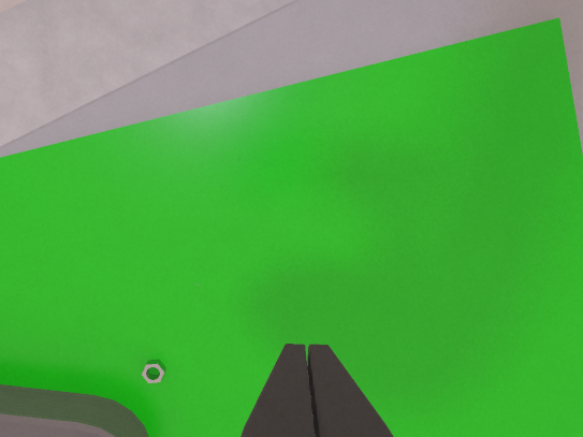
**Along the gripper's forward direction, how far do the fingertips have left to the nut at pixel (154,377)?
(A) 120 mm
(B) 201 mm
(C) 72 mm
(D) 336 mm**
(B) 201 mm

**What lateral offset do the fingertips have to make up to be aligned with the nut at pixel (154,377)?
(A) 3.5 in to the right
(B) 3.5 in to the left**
(B) 3.5 in to the left

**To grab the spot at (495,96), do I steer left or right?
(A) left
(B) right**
(B) right

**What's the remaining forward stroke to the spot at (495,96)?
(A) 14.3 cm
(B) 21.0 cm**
(B) 21.0 cm

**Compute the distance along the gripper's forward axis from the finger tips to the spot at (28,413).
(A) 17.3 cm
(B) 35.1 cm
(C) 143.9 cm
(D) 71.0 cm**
(A) 17.3 cm

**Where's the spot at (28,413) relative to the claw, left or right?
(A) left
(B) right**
(A) left

